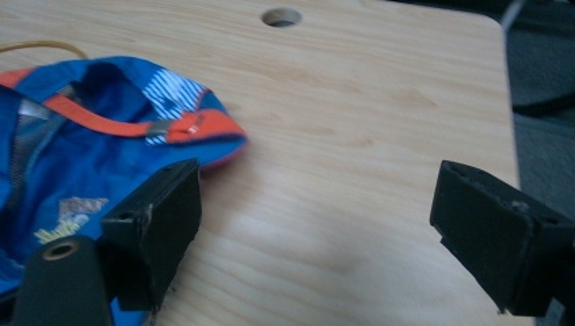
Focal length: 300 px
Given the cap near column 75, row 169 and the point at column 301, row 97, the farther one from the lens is the point at column 301, row 97.
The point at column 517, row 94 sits 116.2 cm from the camera.
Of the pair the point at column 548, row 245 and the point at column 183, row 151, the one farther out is the point at column 183, row 151.
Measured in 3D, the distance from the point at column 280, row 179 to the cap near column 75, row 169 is 14.9 cm.
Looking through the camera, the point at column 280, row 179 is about 21.6 cm away.
